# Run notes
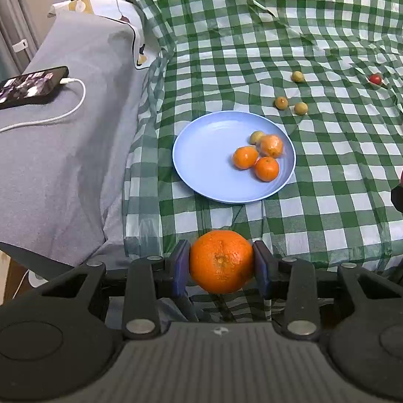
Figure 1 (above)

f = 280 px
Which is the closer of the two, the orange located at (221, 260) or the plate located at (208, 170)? the orange
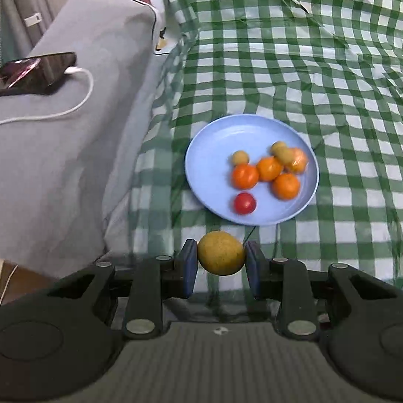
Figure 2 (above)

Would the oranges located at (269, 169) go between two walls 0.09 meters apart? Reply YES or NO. YES
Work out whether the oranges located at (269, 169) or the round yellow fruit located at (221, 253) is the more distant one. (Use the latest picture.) the oranges
